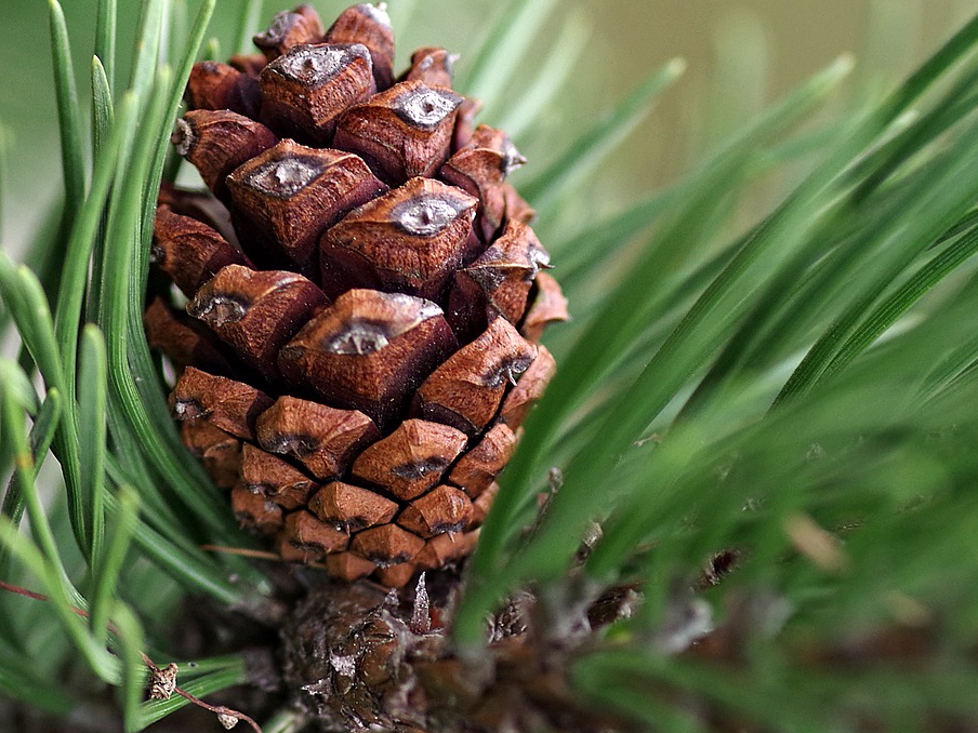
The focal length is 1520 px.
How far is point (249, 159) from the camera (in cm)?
11.2
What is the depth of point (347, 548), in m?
0.12
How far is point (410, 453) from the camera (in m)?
0.11
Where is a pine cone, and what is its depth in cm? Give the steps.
Position in the image: (349, 295)
Endpoints: (312, 10), (391, 586)
Apparent size = √((391 - 312)² + (586 - 10)²) = 581 px
Physical size ≈ 4.3 cm
Depth = focal length × physical size / apparent size = 1520 × 4.3 / 581 = 11.2 cm
